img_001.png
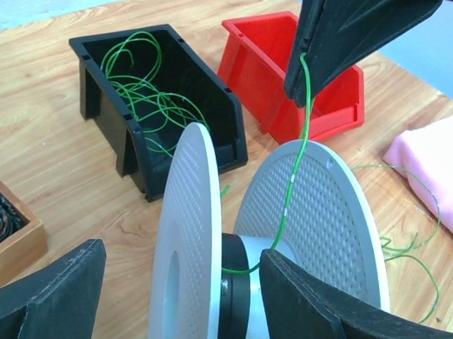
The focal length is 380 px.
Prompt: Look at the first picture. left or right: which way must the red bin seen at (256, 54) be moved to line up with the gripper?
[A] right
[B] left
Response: [B]

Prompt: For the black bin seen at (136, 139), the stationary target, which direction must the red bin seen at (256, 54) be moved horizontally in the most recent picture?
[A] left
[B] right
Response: [A]

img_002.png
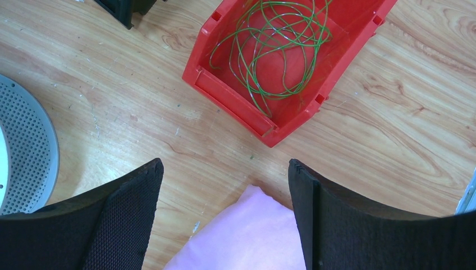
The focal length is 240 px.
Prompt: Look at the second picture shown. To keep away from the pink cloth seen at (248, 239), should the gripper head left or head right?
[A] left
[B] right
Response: [A]

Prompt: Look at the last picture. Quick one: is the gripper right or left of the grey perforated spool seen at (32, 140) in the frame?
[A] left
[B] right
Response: [B]

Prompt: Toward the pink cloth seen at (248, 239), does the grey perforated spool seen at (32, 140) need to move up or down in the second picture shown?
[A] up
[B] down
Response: [B]

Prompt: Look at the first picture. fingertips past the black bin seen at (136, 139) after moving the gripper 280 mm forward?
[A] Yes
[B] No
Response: [A]

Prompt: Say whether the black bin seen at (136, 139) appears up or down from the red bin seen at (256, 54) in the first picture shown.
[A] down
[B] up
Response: [A]

